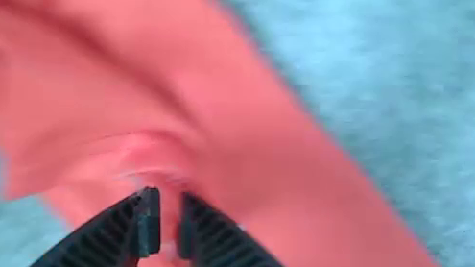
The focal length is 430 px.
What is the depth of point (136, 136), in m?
0.17
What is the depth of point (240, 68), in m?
0.16
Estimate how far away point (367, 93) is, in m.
0.17
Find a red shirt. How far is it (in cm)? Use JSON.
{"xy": [163, 73], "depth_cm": 15.9}
